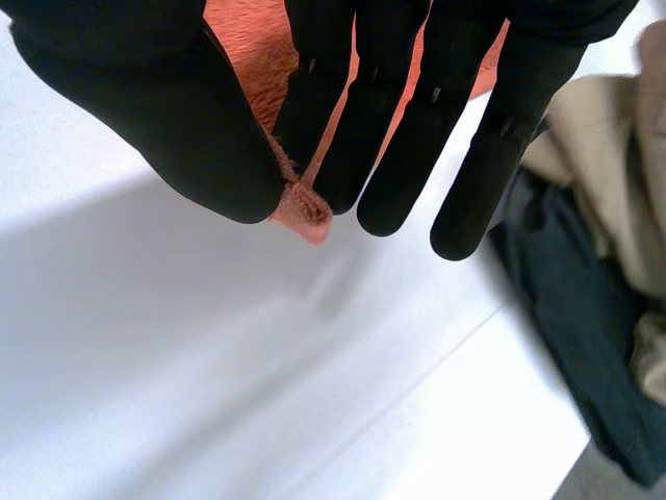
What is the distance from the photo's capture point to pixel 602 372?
25.6cm

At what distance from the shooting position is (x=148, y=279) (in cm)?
17.8

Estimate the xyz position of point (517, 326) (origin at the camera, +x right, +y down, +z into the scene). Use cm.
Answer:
(13.1, 5.5, 28.4)

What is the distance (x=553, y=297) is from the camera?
24.6cm

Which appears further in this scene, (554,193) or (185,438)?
(554,193)

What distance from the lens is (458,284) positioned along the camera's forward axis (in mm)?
265

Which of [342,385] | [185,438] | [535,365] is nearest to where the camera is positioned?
[185,438]

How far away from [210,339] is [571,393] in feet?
0.844

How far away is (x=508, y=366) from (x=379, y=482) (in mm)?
119

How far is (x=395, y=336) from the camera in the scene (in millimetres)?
235

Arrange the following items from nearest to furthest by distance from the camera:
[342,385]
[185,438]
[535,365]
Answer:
[185,438]
[342,385]
[535,365]

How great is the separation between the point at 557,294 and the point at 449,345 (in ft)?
0.235

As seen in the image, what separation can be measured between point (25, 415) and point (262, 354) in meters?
0.094

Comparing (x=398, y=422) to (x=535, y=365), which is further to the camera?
(x=535, y=365)

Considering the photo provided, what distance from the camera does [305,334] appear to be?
0.684ft

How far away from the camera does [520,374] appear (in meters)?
0.278

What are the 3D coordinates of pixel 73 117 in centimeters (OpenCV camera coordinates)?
(-11.0, -5.6, 17.5)

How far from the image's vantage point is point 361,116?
13.1 cm

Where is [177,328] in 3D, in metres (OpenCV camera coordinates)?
(-0.067, 0.036, 0.180)

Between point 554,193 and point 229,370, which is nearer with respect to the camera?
point 229,370

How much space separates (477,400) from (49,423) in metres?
0.225

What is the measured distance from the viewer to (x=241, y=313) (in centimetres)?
19.5

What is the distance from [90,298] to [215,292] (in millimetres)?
51
